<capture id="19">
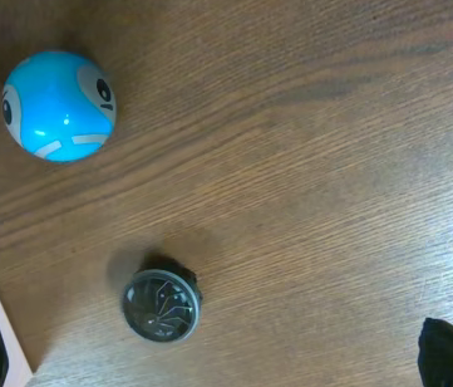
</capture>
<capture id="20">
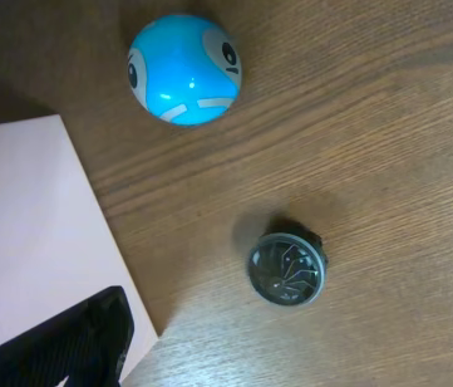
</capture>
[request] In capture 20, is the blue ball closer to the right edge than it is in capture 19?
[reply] Yes.
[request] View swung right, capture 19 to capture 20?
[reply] No.
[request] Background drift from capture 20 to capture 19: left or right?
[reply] Left.
